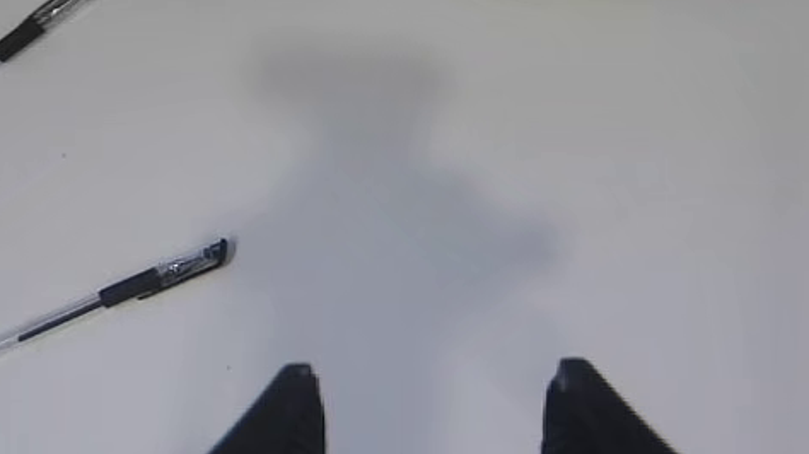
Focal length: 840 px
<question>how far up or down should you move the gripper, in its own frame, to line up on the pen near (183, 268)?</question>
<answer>13.2 cm down</answer>
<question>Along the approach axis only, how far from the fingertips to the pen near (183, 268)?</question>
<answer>about 28.3 cm</answer>
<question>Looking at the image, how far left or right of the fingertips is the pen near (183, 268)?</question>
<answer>12.0 cm to the left</answer>
